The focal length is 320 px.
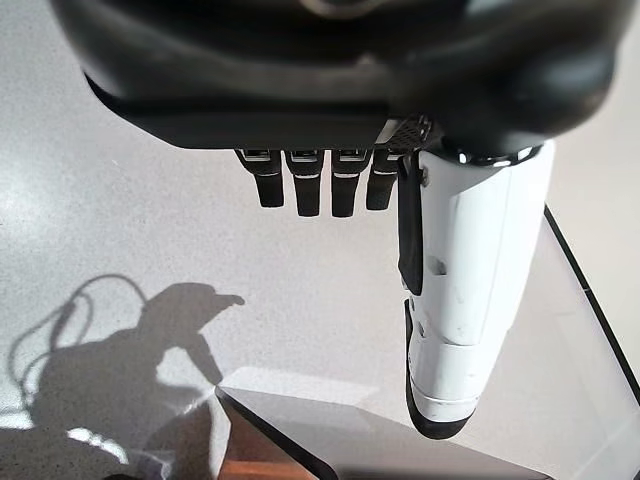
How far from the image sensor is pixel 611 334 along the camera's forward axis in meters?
1.27

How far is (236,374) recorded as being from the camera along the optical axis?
51.2 centimetres

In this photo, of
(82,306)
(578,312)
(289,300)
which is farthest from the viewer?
(578,312)

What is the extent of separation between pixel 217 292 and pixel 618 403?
142.4 centimetres

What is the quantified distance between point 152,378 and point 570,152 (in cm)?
165.2

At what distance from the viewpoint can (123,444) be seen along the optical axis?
16.14 inches

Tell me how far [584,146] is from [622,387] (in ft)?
3.08

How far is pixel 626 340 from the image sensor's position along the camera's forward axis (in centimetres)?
124.8

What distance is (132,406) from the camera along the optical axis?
0.43 meters

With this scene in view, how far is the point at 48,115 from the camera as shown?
1.691 ft

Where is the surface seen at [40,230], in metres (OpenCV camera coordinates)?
(-0.401, -0.008, 0.451)

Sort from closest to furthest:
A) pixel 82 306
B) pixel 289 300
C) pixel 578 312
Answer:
1. pixel 82 306
2. pixel 289 300
3. pixel 578 312

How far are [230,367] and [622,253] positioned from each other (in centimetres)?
149.8

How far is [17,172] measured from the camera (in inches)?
18.27

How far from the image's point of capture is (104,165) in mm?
529

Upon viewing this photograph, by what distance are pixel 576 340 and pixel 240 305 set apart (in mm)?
1211

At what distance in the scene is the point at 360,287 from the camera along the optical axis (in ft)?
2.33

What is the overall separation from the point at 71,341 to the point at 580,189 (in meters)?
1.70

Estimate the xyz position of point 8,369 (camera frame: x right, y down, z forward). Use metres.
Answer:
(-0.380, 0.159, 0.382)

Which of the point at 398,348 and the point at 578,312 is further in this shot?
the point at 578,312

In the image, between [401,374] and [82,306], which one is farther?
[401,374]

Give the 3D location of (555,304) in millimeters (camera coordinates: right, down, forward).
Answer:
(814, 246, 1158)

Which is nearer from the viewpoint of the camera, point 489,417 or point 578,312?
point 489,417
